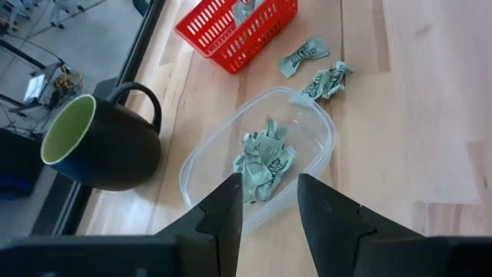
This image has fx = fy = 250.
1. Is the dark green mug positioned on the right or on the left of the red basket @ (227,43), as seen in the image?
Left
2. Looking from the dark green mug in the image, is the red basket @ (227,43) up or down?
Up
